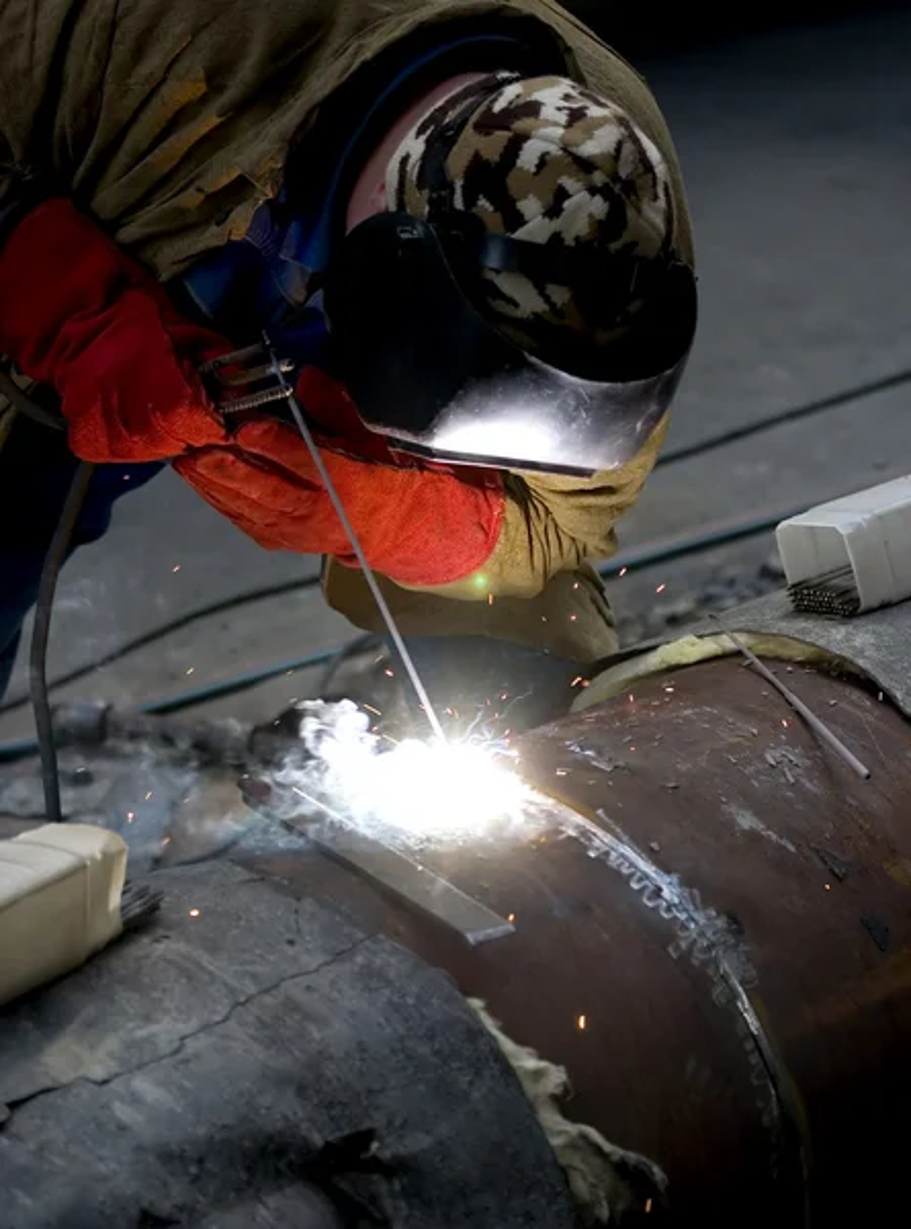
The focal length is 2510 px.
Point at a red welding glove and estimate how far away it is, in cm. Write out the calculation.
Pixel: (371, 496)
Opposite edges: (179, 459), (498, 533)
Span in the image = √((498 - 179)² + (533 - 459)²) = 327 px
Actual span ≈ 25.3 cm
Depth = focal length · actual span / span in the image = 2510 · 25.3 / 327 = 194.2 cm
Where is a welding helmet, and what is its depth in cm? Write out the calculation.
Pixel: (494, 353)
Opposite edges: (334, 263), (674, 390)
Span in the image = √((674 - 334)² + (390 - 263)²) = 363 px
Actual span ≈ 24.6 cm
Depth = focal length · actual span / span in the image = 2510 · 24.6 / 363 = 170.1 cm
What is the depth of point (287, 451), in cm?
184.8
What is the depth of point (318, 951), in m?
1.44
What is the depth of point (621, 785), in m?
1.61
